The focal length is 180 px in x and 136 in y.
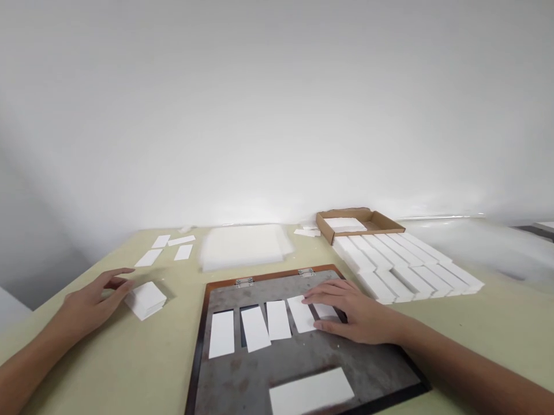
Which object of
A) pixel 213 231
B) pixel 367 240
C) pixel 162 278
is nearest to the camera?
pixel 162 278

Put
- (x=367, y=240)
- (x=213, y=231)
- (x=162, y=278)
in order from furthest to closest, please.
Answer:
(x=213, y=231) → (x=367, y=240) → (x=162, y=278)

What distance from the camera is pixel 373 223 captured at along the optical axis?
736 mm

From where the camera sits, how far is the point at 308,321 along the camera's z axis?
0.32 metres

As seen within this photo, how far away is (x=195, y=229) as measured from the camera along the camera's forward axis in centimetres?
67.3

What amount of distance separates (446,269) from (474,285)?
55 millimetres

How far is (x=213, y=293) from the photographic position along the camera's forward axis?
0.39 metres

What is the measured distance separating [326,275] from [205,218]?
522mm

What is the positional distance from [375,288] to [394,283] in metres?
0.05

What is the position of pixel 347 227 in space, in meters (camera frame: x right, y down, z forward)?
(0.263, 0.098, 0.672)

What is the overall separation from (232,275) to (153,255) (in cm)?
26.2

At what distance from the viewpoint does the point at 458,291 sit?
38.1 cm

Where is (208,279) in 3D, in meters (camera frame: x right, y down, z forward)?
(-0.160, 0.225, 0.439)

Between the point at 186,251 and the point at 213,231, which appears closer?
the point at 186,251

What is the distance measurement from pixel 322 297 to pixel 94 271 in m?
0.56

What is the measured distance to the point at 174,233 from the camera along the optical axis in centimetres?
64.5

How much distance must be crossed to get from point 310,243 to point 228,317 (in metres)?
0.34

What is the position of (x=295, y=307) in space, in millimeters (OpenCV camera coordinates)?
(36, 256, 351)

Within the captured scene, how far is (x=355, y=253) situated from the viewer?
0.47 metres

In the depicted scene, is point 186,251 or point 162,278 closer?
point 162,278

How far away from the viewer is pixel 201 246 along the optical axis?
22.42 inches

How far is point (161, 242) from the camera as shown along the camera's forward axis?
59.4 cm
